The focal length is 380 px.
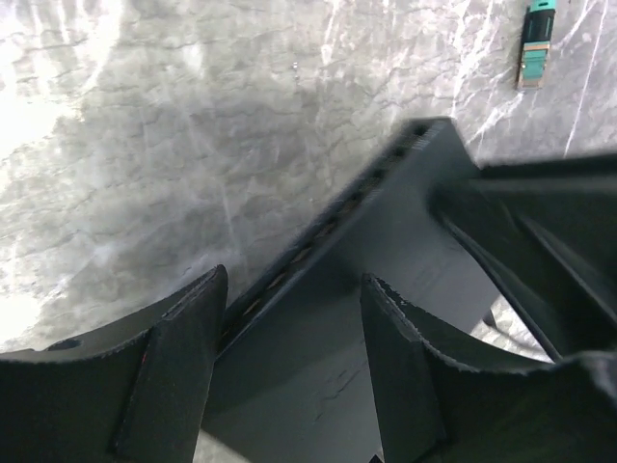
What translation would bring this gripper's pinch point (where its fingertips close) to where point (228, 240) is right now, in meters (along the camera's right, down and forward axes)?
(-0.026, -0.015, 0.002)

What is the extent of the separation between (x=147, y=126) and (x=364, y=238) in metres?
0.091

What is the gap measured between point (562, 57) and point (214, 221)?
223 millimetres

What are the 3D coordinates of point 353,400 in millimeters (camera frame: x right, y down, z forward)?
(21, 77, 173)

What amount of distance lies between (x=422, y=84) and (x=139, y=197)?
5.35 inches

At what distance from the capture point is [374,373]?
12.0 centimetres

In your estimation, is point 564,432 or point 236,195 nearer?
point 564,432

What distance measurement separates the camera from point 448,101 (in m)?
0.188

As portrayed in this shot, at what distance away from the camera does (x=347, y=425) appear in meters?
0.176

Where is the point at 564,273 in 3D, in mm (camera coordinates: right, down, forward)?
(86, 13, 124)

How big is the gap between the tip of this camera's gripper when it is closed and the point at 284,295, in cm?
0.8

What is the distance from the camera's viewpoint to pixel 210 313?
5.06 inches

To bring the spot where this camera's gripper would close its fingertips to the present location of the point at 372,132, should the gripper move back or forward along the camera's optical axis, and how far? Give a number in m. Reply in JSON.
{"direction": "forward", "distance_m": 0.022}

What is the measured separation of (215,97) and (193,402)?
0.103 meters

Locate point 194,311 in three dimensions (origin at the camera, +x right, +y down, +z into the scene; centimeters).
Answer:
(-3.3, 2.3, 11.1)

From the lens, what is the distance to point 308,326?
15.2 cm

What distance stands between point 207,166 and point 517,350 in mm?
245

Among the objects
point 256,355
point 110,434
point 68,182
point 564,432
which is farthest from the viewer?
point 256,355

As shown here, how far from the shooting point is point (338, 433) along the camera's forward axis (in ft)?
0.572

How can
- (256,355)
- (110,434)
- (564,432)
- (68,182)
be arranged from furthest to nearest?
(256,355) → (68,182) → (110,434) → (564,432)

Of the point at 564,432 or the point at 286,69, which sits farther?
the point at 286,69

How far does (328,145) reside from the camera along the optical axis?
0.162 m

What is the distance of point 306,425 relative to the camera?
165mm

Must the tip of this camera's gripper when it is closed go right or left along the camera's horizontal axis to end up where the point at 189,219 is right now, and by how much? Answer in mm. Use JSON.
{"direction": "left", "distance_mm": 39}

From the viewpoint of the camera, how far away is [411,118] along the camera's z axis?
180mm

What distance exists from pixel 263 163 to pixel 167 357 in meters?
0.085
